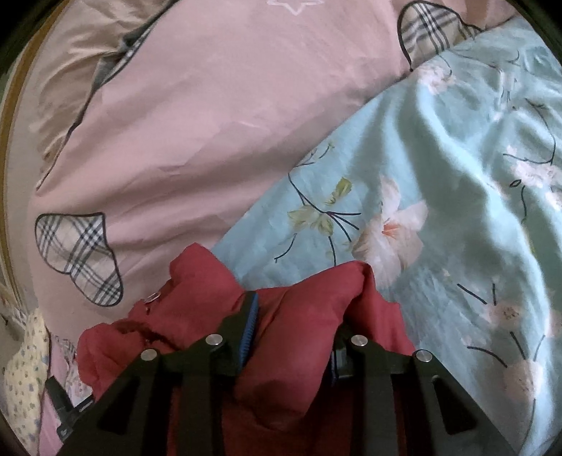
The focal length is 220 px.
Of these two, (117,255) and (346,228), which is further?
(117,255)

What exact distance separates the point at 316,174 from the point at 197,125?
12.5 cm

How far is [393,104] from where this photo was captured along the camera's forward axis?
0.17 metres

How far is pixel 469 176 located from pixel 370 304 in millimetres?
110

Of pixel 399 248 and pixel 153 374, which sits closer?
pixel 153 374

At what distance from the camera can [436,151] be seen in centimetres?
12.8

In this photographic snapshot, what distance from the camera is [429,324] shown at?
0.332 ft

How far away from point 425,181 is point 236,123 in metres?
0.17

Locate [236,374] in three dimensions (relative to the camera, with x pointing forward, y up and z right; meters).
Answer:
(0.065, -0.052, -0.016)

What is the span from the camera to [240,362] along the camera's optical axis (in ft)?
0.23

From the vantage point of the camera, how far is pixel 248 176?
22.8 centimetres

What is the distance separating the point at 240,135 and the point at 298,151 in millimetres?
61

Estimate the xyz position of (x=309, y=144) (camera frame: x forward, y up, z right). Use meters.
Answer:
(0.216, 0.086, 0.029)

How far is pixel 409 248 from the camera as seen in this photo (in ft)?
0.43

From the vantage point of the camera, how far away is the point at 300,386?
0.207ft

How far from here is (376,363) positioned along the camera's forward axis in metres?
0.06

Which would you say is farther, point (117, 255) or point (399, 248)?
point (117, 255)

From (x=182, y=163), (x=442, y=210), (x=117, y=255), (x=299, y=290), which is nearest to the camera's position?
(x=299, y=290)

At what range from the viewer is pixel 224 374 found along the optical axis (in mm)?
64

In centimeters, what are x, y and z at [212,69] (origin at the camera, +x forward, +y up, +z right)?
(16.8, 15.4, -6.6)

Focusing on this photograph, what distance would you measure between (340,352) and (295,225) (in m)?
0.14

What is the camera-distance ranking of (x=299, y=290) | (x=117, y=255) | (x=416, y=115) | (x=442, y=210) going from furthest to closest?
(x=117, y=255), (x=416, y=115), (x=442, y=210), (x=299, y=290)
